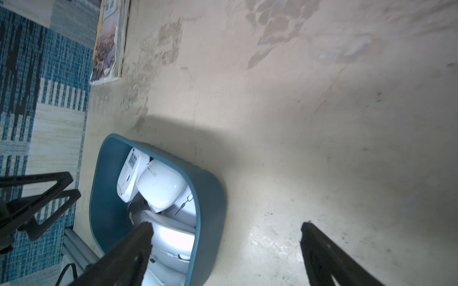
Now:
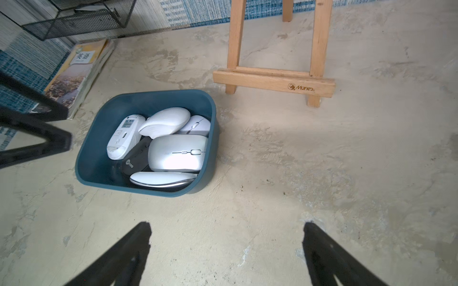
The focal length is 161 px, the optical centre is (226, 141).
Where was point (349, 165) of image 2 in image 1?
out of view
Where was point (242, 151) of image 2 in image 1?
[367, 28]
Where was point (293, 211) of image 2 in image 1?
out of view
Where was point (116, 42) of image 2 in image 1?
out of view
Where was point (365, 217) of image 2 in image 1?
out of view
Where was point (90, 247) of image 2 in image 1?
hidden
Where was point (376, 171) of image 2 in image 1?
out of view
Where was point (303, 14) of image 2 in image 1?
out of view
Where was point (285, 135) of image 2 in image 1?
out of view
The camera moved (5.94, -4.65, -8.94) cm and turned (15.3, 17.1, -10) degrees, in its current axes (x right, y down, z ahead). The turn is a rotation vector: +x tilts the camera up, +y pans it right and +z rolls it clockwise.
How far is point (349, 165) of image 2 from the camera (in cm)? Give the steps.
Match in image 1: out of view, so can't triangulate
Estimated depth ≈ 23.4 cm
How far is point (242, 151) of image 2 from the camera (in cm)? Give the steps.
Match in image 1: (367, 28)
Lens distortion: small, but non-square pixels can throw off triangulation
Estimated depth ≈ 28.3 cm
